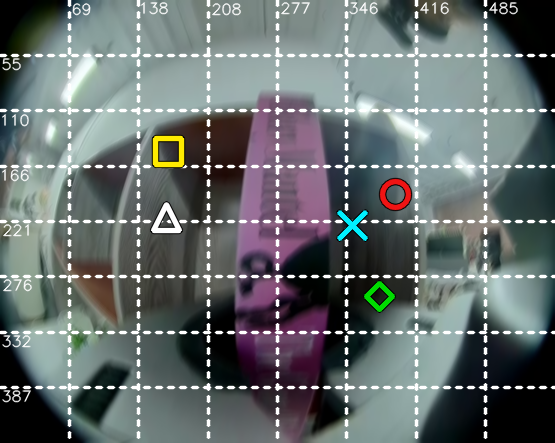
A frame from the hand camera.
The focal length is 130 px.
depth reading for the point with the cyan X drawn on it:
18.1 centimetres
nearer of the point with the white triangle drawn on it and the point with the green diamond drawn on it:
The point with the green diamond drawn on it
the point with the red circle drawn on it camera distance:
9.8 centimetres
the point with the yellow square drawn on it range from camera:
11.7 centimetres
